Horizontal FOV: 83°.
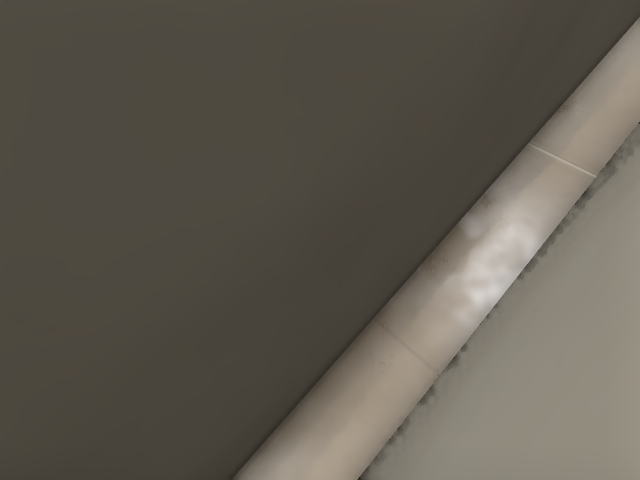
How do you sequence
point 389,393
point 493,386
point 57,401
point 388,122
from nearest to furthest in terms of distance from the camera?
point 493,386 → point 57,401 → point 388,122 → point 389,393

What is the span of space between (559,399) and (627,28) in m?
0.812

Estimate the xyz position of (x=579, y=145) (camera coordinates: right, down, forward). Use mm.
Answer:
(380, -138, 528)

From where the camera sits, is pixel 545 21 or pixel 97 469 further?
pixel 545 21

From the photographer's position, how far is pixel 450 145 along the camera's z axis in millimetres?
276

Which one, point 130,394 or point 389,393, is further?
point 389,393

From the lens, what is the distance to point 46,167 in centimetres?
7.9

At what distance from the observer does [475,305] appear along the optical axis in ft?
1.475

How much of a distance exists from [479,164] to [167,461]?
383 mm

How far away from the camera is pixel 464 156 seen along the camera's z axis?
32.4cm

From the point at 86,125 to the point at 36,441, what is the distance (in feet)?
0.394

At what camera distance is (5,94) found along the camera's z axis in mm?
67

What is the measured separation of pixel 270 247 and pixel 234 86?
8.2 cm

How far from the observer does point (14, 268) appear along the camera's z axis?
0.285ft

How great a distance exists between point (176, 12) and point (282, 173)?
0.069m

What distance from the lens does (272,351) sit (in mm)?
255

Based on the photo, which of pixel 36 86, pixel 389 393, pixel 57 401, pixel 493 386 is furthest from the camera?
pixel 389 393

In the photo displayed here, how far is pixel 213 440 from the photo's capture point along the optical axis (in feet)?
0.906

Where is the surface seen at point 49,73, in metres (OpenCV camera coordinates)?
(-0.052, -0.032, 0.070)

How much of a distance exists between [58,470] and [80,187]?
135 mm

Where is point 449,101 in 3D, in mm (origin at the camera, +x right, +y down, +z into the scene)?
(80, -86, 223)

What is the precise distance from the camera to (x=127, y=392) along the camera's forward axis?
15.3 centimetres
